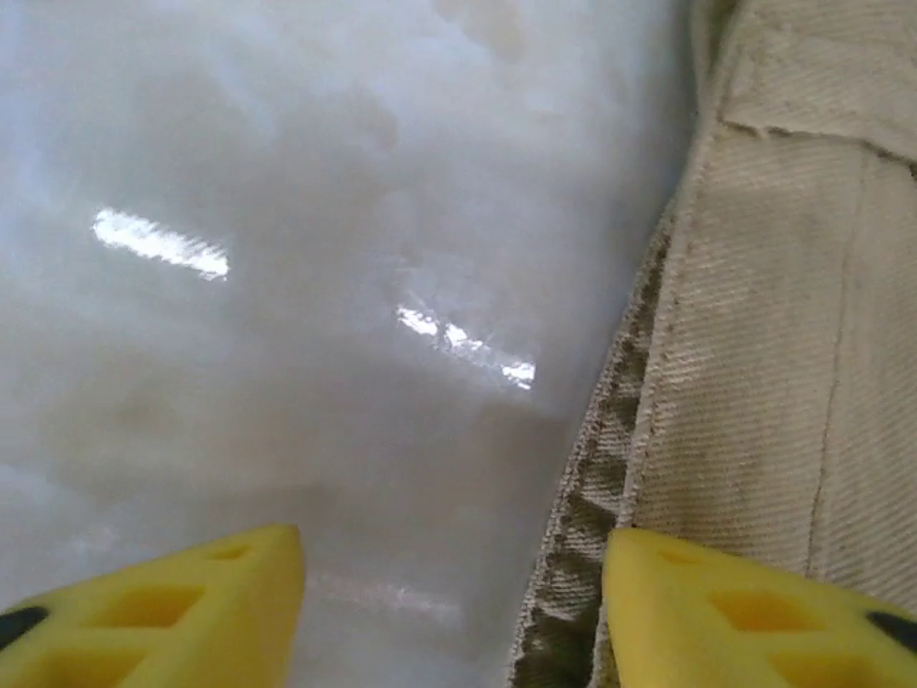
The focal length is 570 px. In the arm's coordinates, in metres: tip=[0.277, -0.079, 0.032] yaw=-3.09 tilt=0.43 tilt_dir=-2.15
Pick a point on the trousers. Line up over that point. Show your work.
Trousers: at (804, 287)
Spot straight below the gripper: (427, 508)
Error right in the image ~ 0.071 m
Error up in the image ~ 0.044 m
Image right, in the arm's axes = (cos(yaw), sin(yaw)) = (cos(-3.09), sin(-3.09)) = (-0.999, -0.052)
Image up, in the arm's axes = (-sin(yaw), cos(yaw)) = (0.052, -0.999)
Move = error right * image right + error up * image up = 0.071 * (-0.999, -0.052) + 0.044 * (0.052, -0.999) = (-0.069, -0.048) m
Goal = tip + move = (0.277, -0.079) + (-0.069, -0.048) = (0.208, -0.127) m
Length of the move = sqrt((-0.069)**2 + (-0.048)**2) = 0.084 m
Already lined up (within 0.02 m)? 0.084 >= 0.02, so no
